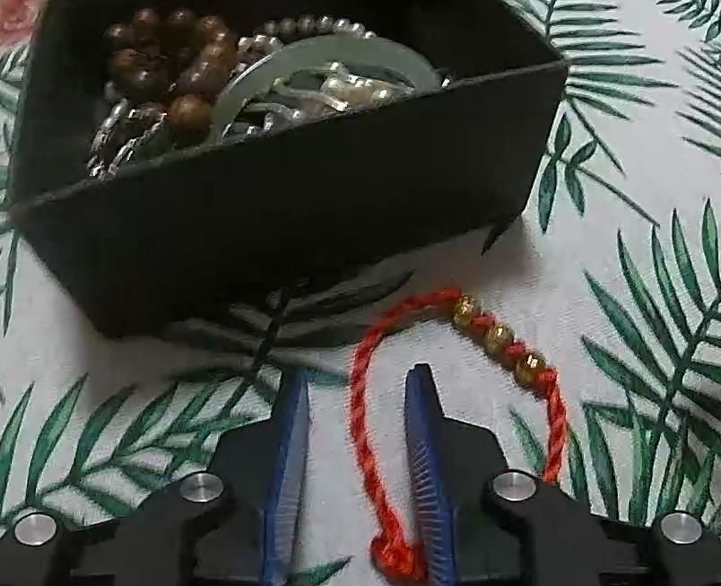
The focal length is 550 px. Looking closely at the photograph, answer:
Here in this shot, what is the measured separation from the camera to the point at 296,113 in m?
0.167

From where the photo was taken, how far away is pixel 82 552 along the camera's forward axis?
0.071 meters

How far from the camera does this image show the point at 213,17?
7.16 inches

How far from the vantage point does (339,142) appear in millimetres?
109

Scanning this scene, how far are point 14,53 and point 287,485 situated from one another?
253 millimetres

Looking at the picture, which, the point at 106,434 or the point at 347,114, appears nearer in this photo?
the point at 347,114

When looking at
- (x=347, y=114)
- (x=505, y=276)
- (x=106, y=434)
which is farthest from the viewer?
(x=505, y=276)

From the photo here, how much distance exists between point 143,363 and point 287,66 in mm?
102

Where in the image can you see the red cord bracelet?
(454,407)

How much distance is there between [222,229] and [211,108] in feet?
0.148

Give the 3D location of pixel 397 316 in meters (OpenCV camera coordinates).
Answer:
(0.010, 0.006, 0.142)

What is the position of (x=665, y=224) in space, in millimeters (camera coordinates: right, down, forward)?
(100, -21, 160)

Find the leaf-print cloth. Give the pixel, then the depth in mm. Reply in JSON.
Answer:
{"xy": [718, 102], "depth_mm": 195}

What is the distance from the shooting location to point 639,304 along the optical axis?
145 mm

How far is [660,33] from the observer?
0.729 feet

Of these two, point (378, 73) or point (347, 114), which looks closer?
point (347, 114)

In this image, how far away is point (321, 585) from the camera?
0.359 ft

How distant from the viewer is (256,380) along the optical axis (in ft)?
0.444

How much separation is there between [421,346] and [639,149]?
114 millimetres
